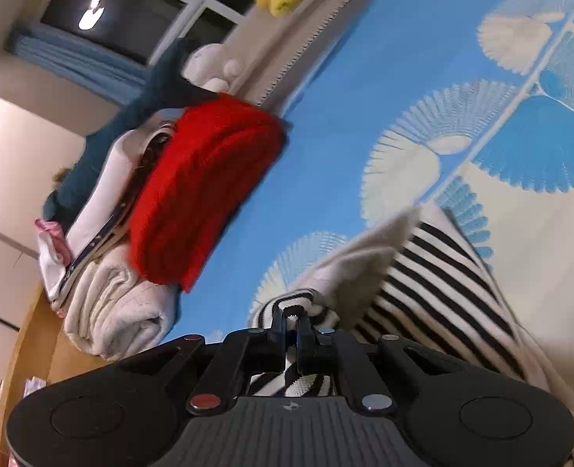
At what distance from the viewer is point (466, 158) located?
0.283 meters

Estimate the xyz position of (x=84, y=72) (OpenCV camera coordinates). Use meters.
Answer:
(-1.236, -1.000, 1.254)

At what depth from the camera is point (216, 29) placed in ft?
5.145

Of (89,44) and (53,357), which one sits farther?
(89,44)

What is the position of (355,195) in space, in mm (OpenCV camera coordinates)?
(101, -58, 424)

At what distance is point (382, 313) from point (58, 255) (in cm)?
110.7

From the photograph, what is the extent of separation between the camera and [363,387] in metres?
0.061

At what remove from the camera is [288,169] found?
64.6 cm

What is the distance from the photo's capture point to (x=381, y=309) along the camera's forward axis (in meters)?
0.256

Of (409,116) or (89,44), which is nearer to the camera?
(409,116)

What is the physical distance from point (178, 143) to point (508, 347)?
783 mm

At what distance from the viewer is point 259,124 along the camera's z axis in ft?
2.256

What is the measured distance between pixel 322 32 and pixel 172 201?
85.8cm

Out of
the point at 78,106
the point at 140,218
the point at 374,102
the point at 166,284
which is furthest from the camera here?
the point at 78,106

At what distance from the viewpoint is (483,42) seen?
301mm

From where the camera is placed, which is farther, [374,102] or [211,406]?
[374,102]

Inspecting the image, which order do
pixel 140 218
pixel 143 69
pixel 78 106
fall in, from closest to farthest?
1. pixel 140 218
2. pixel 78 106
3. pixel 143 69

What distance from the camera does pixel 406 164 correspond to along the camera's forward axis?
1.181 feet

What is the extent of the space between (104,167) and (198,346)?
2.921 ft

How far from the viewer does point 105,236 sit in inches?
32.47

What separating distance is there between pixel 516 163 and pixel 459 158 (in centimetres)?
7.6

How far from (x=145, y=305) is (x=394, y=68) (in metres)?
0.932

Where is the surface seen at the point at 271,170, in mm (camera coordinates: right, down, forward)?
(-40, -160, 726)
